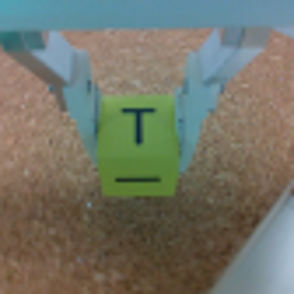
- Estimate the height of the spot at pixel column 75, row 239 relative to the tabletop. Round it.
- It's 0 cm up.
